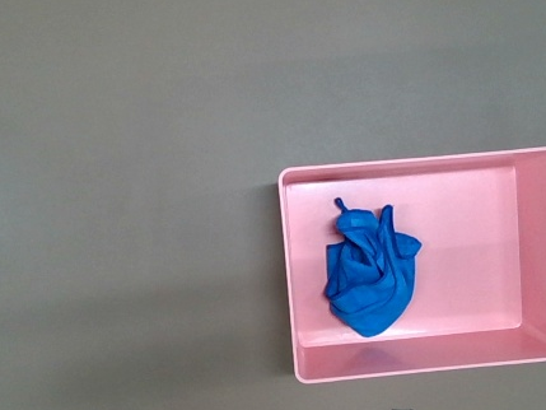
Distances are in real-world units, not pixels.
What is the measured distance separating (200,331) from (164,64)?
0.344 meters

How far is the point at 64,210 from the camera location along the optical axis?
633mm

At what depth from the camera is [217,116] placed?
24.93 inches

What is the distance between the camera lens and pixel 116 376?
0.635 metres

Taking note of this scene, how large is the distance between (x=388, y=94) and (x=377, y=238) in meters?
0.185

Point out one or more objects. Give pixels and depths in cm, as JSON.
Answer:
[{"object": "trash", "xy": [372, 278], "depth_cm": 59.5}, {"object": "bin", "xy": [480, 278], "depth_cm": 63.7}]

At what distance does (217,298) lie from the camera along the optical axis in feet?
2.085

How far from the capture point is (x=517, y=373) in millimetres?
639

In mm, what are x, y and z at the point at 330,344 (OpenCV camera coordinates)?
(75, 184, 636)

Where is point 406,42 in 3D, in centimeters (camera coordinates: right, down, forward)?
(16.9, -20.4, 63.4)

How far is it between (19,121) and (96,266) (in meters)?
0.206

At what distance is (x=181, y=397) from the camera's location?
63.6 centimetres

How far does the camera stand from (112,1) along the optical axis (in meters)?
0.630

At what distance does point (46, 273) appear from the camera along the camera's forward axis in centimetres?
63.3

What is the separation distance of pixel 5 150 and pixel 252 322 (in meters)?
0.384
